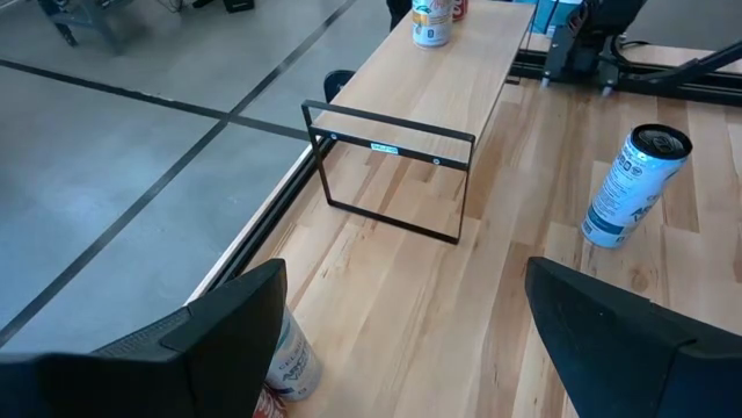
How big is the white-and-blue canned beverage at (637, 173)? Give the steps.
True size: about 15.8 cm
Edges: (590, 239), (671, 127)
Size in pixels = sqrt((671 - 590)^2 + (239 - 127)^2) = 138 px
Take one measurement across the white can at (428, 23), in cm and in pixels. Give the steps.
True size: about 5.4 cm
Edges: (413, 23), (451, 23)
Size in pixels = 451 - 413 = 38 px
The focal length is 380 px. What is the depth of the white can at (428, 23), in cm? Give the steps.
Distance = focal length * true size / size in pixels = 380 * 5.4 / 38 = 54.0 cm
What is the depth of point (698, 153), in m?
0.56
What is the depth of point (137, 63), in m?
2.79
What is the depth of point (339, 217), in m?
0.55
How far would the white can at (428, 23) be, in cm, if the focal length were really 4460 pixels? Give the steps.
Distance = focal length * true size / size in pixels = 4460 * 5.4 / 38 = 633.8 cm
